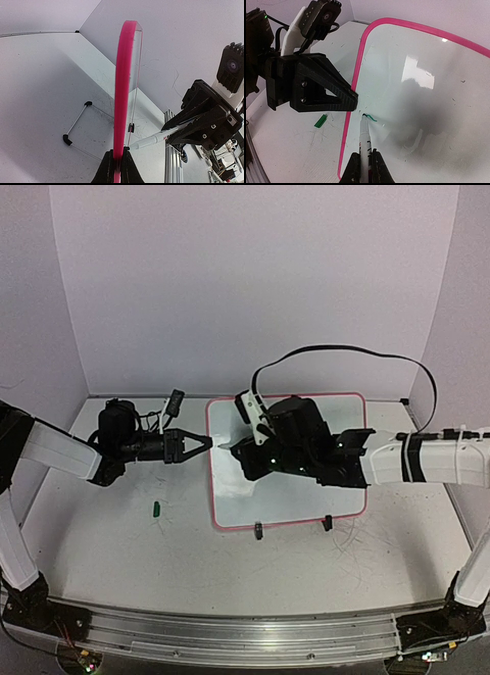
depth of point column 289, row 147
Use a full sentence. The camera is separated from point column 289, row 147 by 30.4 cm.
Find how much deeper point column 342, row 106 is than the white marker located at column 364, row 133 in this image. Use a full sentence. The distance from the camera to point column 342, row 106 minus the distance to the white marker located at column 364, row 133 comes out to 3.5 cm.
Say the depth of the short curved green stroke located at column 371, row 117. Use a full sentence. Along the camera's viewing axis, the short curved green stroke located at column 371, row 117 is 13.9 cm out.
